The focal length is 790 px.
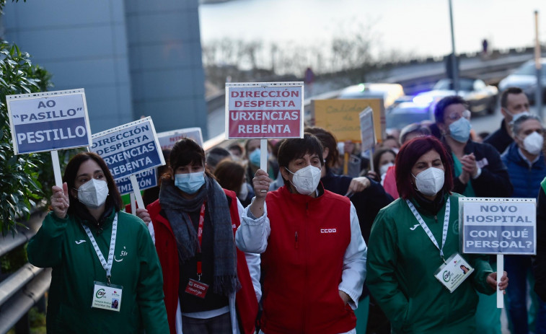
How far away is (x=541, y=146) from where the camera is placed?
7617 millimetres

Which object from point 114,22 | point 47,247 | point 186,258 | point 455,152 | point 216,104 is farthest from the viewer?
point 216,104

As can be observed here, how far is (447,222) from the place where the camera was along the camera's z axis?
4.95m

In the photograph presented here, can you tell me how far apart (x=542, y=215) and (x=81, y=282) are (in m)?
3.08

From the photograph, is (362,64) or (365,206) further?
(362,64)

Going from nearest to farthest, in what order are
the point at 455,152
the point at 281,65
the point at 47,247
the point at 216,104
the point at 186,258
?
the point at 47,247, the point at 186,258, the point at 455,152, the point at 216,104, the point at 281,65

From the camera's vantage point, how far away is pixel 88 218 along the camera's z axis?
4.85m

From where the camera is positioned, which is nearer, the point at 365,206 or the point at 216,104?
the point at 365,206

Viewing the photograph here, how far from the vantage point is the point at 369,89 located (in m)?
26.5

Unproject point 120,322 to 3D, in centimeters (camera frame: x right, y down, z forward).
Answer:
(-93, 95, 482)

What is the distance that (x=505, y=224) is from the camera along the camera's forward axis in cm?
493

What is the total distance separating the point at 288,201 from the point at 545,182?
1.84 meters

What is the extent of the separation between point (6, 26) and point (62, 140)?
14.3 meters

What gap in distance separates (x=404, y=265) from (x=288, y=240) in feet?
2.43

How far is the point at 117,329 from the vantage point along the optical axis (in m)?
4.80

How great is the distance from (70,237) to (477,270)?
8.28 feet

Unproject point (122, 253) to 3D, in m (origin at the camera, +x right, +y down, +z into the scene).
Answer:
(-0.91, 0.53, 4.81)

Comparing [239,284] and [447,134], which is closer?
[239,284]

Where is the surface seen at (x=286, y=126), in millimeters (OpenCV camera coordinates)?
(93, -273, 5336)

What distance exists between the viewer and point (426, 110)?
69.7 feet

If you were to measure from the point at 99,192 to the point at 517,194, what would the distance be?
14.5 ft

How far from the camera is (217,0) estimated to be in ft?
220

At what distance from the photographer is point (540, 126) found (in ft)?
25.8
